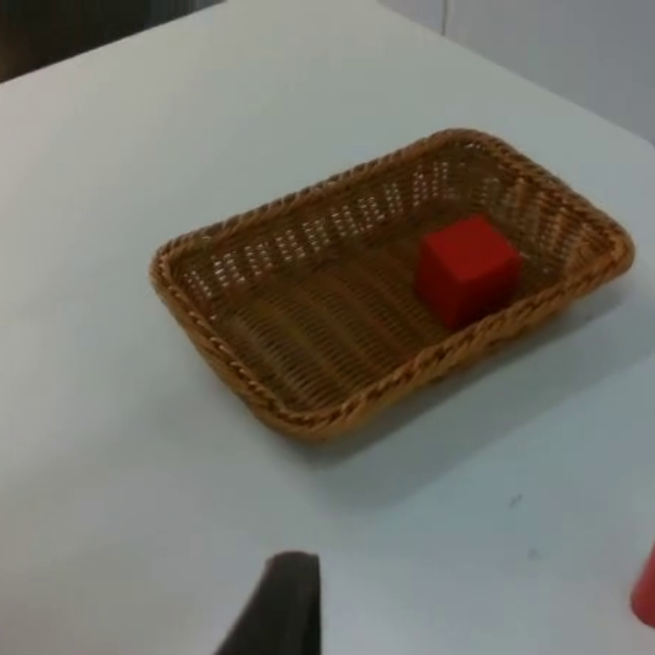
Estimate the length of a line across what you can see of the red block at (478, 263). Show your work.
Real span ~ 7.5 cm
Edge pixels: (418, 294), (513, 247)
Span in pixels = sqrt((513 - 418)**2 + (294 - 247)**2) = 106 px
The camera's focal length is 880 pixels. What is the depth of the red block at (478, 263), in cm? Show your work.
Depth = focal length * real span / span in pixels = 880 * 7.5 / 106 = 62.3 cm
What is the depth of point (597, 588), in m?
0.498
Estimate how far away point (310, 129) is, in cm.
81.3
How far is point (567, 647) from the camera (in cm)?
47.5
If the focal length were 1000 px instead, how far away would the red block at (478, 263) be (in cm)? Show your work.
Depth = focal length * real span / span in pixels = 1000 * 7.5 / 106 = 70.8 cm
